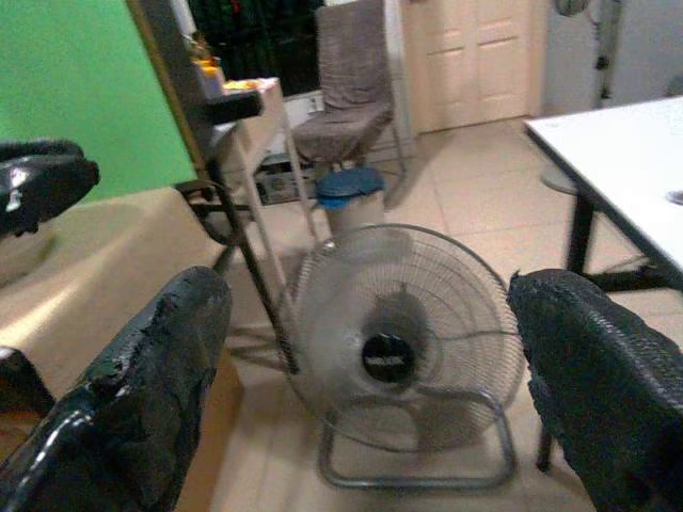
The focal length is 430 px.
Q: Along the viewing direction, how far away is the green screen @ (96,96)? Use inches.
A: It's about 21.9 in away.
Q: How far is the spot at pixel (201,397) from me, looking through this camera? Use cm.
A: Somewhere near 7.8 cm.
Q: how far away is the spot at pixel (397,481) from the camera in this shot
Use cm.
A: That's 84.7 cm.
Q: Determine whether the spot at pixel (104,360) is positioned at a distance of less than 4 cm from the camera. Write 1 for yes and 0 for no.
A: 0
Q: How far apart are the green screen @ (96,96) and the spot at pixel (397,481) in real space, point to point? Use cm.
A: Straight line: 83.0 cm.
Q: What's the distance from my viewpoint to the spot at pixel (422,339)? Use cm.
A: Its depth is about 73.2 cm.
